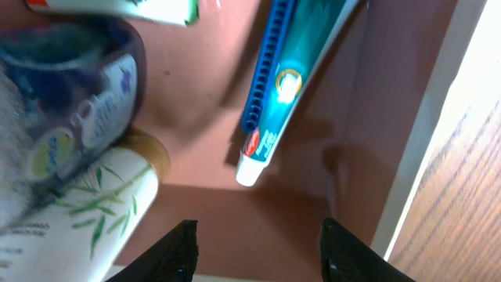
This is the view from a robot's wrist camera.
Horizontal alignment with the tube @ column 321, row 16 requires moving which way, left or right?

Right.

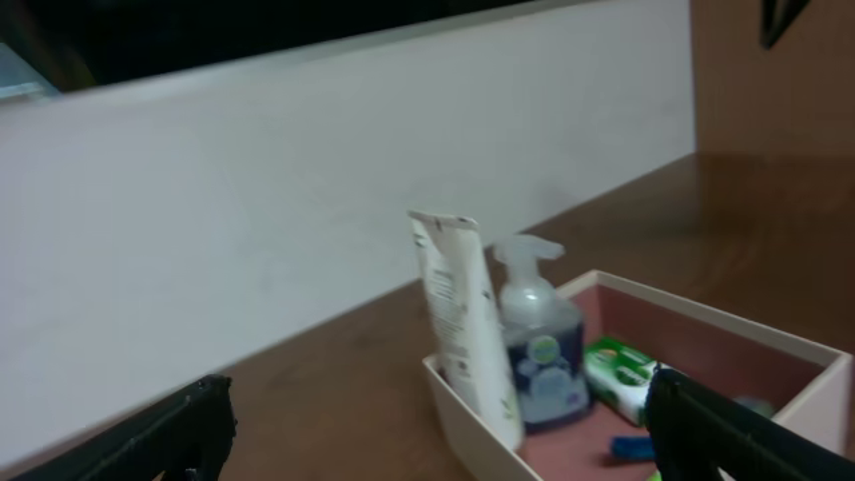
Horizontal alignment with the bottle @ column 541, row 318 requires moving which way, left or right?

Right.

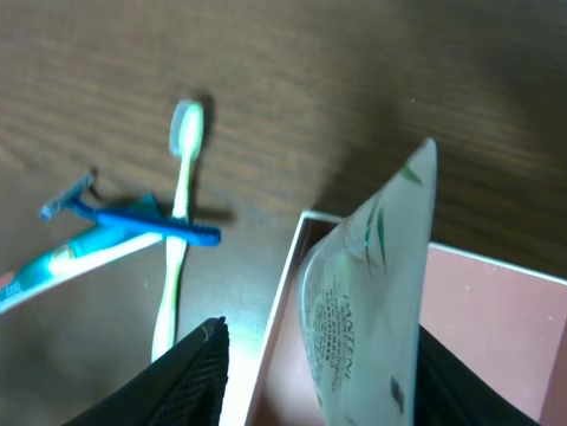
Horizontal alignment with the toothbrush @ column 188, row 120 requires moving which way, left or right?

Left.

